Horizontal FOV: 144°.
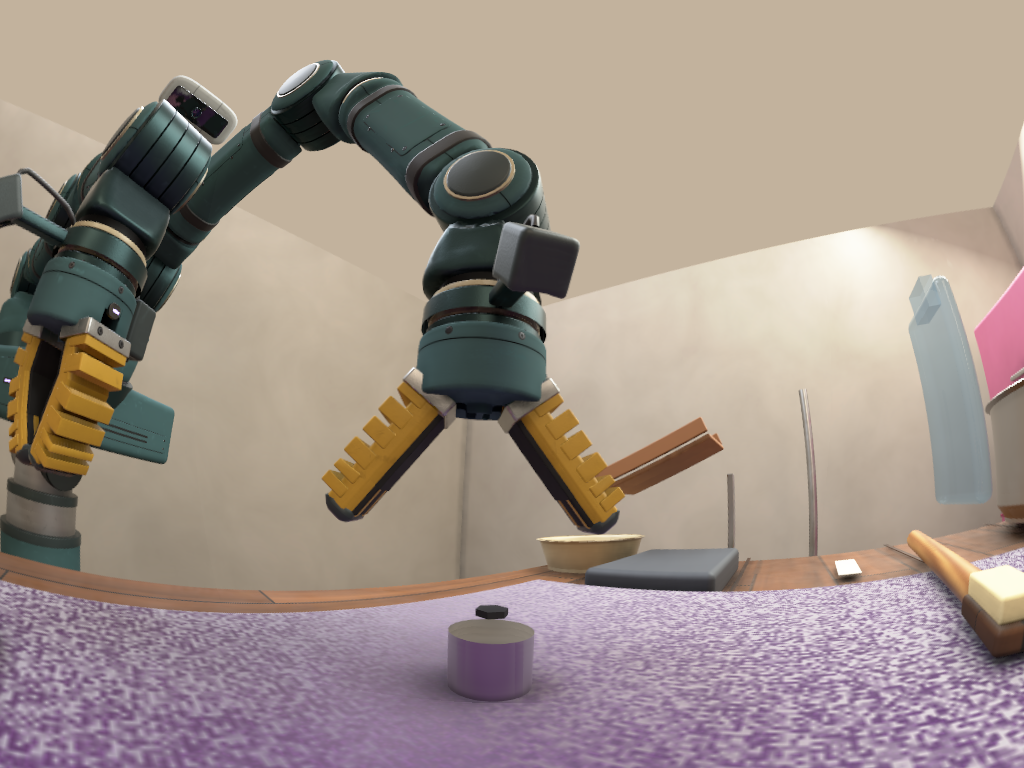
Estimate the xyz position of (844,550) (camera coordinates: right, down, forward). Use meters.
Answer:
(1.197, 0.599, 1.031)

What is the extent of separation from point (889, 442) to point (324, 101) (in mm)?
1792

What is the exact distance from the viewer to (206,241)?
121.2 cm

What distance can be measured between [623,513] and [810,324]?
43.84 inches

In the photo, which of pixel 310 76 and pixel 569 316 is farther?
pixel 569 316

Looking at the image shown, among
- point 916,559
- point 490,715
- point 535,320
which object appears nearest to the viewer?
point 490,715

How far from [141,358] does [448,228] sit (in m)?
0.218

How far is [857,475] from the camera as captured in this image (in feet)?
3.530

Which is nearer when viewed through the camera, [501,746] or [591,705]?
[501,746]

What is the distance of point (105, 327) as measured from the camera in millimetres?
132

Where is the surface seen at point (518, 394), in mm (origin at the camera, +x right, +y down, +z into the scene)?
(3, 5, 188)

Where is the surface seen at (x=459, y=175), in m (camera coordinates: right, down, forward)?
(-0.031, -0.123, 0.217)

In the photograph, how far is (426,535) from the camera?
6.320ft

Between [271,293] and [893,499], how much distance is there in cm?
253.6

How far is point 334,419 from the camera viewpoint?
162.9cm

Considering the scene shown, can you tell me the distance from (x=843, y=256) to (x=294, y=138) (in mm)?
1897

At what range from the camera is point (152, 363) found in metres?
1.020

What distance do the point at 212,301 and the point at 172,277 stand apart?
104.8 cm

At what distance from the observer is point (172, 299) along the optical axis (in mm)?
1096

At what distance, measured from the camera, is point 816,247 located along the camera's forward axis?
134.3 cm

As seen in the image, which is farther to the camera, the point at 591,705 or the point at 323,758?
the point at 591,705

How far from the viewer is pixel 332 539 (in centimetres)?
151.0

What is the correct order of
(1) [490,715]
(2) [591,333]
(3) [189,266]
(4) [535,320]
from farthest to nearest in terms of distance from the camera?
(2) [591,333] → (3) [189,266] → (4) [535,320] → (1) [490,715]
